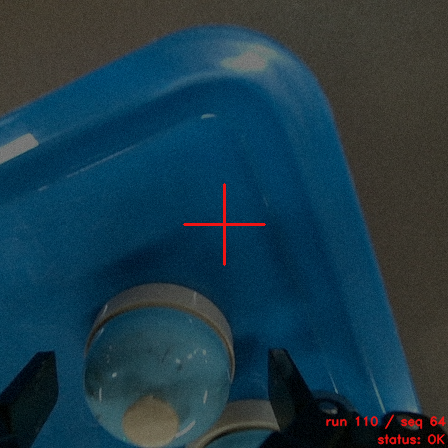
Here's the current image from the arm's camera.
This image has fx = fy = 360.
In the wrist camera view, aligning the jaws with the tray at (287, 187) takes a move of 0.046 metres to the right and 0.077 metres up.
